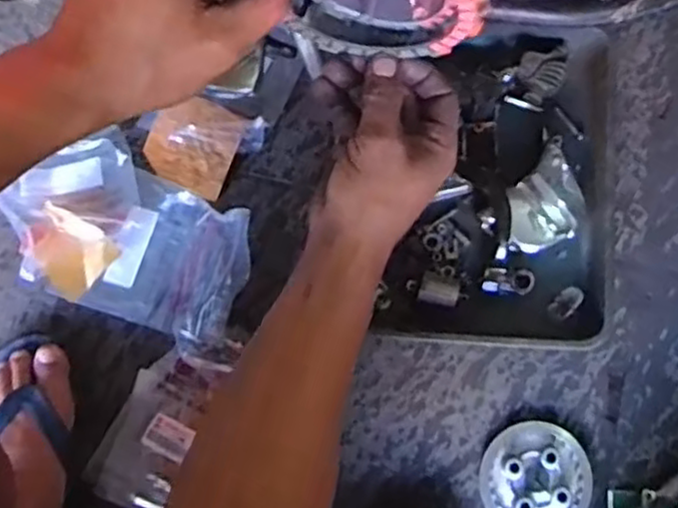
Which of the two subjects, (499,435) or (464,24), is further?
(499,435)

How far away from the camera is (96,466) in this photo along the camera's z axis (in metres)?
0.724

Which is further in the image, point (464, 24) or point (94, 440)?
point (94, 440)

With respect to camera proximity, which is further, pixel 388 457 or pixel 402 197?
pixel 388 457

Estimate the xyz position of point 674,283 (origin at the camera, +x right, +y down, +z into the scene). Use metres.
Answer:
(0.358, 0.032, 0.726)

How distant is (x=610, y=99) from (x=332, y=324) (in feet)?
1.548

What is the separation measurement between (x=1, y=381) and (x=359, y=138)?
503 mm

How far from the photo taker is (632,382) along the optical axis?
71.4 cm

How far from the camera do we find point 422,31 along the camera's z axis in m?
0.430

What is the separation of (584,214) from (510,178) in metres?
0.088

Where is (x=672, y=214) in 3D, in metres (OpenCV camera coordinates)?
(0.365, -0.043, 0.741)

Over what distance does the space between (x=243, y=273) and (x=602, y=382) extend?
38.8 centimetres

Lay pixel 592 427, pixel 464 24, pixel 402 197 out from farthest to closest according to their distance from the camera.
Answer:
pixel 592 427, pixel 402 197, pixel 464 24

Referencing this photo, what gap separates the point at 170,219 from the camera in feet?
2.523

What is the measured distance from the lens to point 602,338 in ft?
2.287

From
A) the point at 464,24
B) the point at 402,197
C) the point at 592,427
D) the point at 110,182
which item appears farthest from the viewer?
the point at 110,182

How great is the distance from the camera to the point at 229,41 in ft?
1.080

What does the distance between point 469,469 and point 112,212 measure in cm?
46.2

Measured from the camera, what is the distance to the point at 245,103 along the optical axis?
76.6 centimetres

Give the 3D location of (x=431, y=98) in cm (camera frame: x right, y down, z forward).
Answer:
(6.1, -10.1, 44.8)

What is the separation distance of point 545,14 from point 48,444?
578mm

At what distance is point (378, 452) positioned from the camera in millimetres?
730

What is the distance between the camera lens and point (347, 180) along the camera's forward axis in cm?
42.0
